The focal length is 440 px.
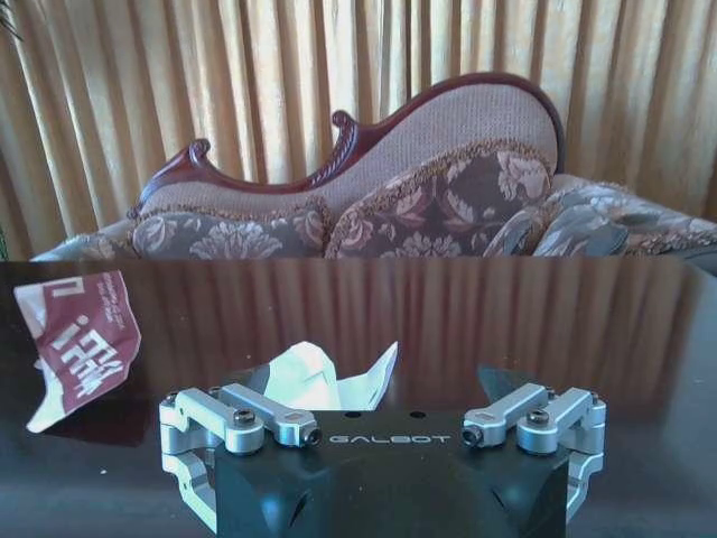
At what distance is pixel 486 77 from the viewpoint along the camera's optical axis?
1536mm

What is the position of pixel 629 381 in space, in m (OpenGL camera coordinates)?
(0.190, -0.076, -0.299)

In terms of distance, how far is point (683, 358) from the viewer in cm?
32.3

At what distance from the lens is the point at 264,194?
1.70 meters

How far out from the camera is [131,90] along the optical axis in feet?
7.18

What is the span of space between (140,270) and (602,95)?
7.292 ft

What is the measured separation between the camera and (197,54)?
209.1 centimetres

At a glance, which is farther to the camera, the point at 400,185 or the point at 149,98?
the point at 149,98

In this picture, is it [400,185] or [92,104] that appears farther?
[92,104]

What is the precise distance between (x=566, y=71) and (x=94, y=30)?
88.11 inches

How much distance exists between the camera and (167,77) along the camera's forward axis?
7.055 feet

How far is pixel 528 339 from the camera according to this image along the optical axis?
355 millimetres

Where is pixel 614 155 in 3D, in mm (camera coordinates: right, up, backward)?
(1265, 566, -2108)

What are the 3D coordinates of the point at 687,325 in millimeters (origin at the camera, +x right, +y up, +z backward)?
(281, -45, -365)

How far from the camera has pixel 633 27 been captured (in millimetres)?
1944

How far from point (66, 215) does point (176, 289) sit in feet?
7.86

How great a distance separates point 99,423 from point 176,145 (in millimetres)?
2255

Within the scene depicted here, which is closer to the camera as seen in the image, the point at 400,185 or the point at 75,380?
the point at 75,380

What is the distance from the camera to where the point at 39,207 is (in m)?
2.41

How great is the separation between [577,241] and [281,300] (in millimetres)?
706

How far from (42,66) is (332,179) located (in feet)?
5.51

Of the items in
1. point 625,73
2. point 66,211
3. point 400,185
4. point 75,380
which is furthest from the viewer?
point 66,211

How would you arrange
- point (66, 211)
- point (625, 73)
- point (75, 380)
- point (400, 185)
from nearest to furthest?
point (75, 380), point (400, 185), point (625, 73), point (66, 211)
